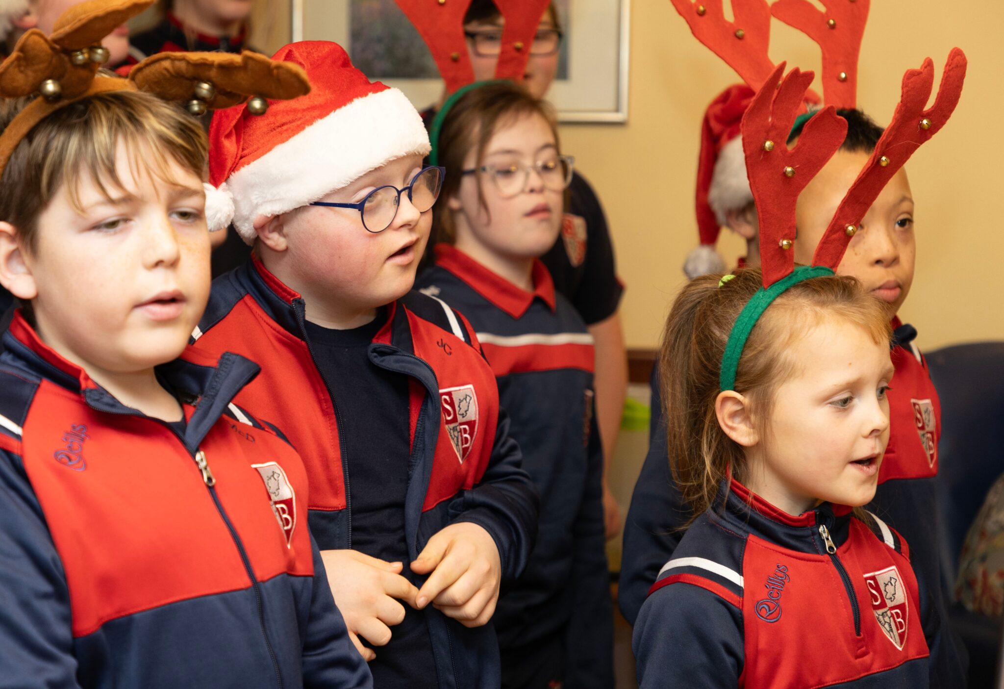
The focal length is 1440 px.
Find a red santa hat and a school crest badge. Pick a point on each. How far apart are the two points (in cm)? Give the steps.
Red santa hat: pixel (308, 140), depth ≈ 123.1 cm
School crest badge: pixel (889, 603), depth ≈ 121.7 cm
Offset in the image plane ≈ 63.0 cm
Depth offset = 123.1 − 121.7 = 1.4 cm
Total distance = √(offset in the image plane² + depth offset²) = √(63.0² + 1.4²) = 63.0 cm
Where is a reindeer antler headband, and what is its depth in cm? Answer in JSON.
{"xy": [806, 163], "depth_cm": 123.4}
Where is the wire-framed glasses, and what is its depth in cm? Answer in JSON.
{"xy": [390, 199], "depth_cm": 124.5}
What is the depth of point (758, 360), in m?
1.214
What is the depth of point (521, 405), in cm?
154.5
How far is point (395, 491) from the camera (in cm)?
124.1
